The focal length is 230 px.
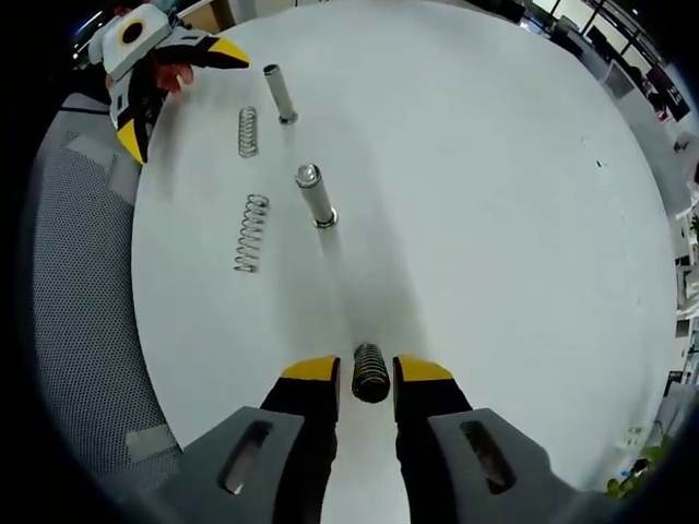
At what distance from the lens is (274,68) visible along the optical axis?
11.0 centimetres

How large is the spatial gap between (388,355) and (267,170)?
0.515 ft

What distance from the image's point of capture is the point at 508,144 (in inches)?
6.63

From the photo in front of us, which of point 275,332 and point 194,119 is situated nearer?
point 275,332

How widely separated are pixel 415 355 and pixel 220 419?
156 mm

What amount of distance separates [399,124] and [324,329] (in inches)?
6.57

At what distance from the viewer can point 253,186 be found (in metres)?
0.156

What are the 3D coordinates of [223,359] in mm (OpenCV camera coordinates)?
(-95, 71, 131)

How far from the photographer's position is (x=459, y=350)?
0.440 ft

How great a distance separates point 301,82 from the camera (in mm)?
181

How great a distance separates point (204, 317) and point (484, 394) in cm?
21.0

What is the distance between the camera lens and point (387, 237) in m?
0.149

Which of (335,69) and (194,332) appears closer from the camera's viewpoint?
(194,332)

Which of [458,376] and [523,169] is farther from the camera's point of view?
[523,169]

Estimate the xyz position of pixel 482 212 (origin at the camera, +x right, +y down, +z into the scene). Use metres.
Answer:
(0.092, -0.034, 0.153)

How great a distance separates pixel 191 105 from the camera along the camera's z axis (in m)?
0.182

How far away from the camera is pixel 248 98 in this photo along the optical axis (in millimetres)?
178
